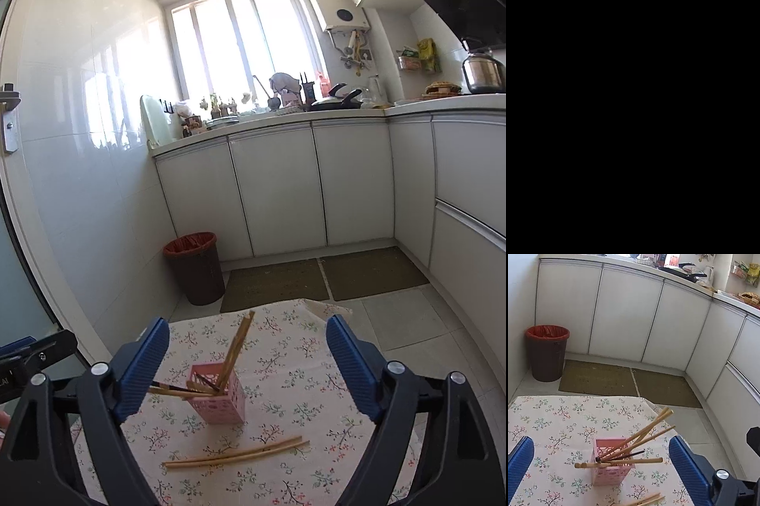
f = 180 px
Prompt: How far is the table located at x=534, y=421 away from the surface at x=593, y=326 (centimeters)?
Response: About 83.6 centimetres.

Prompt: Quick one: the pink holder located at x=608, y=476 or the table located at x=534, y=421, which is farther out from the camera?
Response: The table.

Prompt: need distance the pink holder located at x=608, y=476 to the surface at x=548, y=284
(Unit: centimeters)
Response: About 109.2 centimetres.

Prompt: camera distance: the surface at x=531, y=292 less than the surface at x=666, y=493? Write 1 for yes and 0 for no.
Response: 0

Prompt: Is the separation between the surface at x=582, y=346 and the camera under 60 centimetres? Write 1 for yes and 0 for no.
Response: 0

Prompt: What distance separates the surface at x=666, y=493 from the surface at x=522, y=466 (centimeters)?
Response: About 40.3 centimetres.

